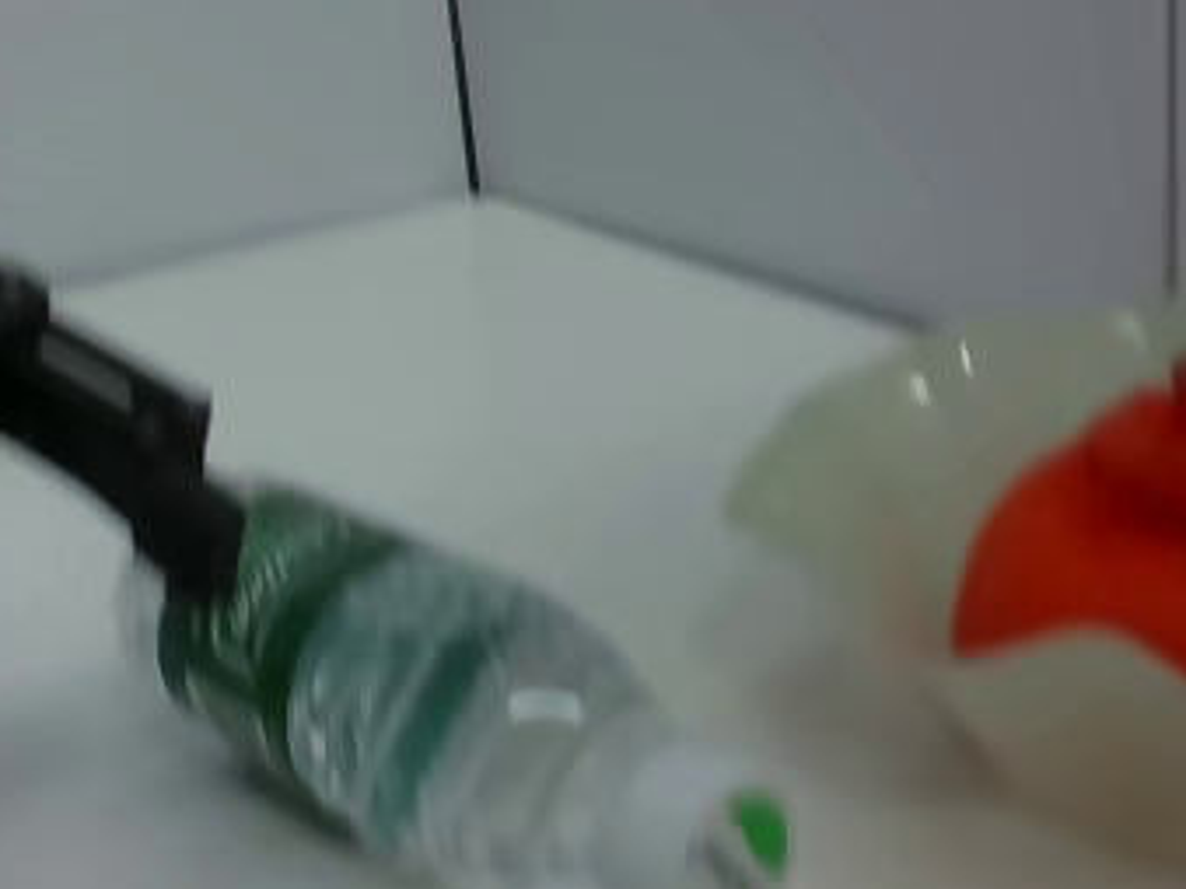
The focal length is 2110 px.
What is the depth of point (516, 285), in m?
0.820
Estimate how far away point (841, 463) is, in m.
0.485
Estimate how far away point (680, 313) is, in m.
0.761
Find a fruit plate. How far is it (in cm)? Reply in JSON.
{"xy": [862, 484], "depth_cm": 48.5}
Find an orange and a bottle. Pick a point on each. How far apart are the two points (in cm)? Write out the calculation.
Orange: at (1173, 558), depth ≈ 41.7 cm
Bottle: at (435, 708), depth ≈ 40.4 cm
Offset in the image plane ≈ 14.7 cm
Depth offset = 41.7 - 40.4 = 1.3 cm
Total distance = sqrt(offset in the image plane^2 + depth offset^2) = sqrt(14.7^2 + 1.3^2) = 14.8 cm
